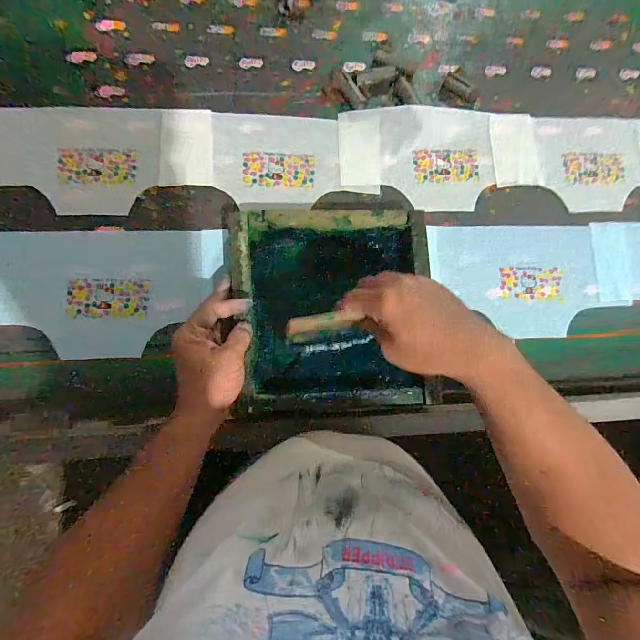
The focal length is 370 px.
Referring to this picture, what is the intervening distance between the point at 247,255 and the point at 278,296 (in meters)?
0.064

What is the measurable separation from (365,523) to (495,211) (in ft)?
1.525

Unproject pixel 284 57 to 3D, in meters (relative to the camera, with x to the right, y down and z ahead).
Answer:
(-0.053, -0.390, 0.551)

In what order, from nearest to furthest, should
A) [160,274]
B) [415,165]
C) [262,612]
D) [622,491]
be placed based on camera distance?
[262,612] < [622,491] < [160,274] < [415,165]

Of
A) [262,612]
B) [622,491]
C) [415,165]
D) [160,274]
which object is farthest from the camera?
[415,165]

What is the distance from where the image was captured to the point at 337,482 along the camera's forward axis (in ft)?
1.078

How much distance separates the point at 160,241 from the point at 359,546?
0.429 metres

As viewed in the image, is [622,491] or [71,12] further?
[71,12]

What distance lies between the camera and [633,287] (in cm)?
53.8

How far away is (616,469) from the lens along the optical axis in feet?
0.982

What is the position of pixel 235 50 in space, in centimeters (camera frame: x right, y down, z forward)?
(-12.4, -39.7, 54.7)

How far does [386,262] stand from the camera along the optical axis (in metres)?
0.471

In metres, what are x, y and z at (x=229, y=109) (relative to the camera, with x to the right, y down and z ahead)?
(-0.131, -0.305, 0.537)

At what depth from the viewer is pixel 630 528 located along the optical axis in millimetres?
284

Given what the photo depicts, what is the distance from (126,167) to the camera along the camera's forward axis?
50.8cm

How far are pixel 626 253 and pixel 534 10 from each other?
432 millimetres

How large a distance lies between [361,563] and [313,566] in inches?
1.43

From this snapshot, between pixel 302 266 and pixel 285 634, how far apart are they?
0.360 metres

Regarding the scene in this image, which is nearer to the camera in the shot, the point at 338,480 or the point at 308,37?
the point at 338,480

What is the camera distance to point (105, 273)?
48.1cm

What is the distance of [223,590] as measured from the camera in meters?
0.251

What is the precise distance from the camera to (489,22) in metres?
0.593
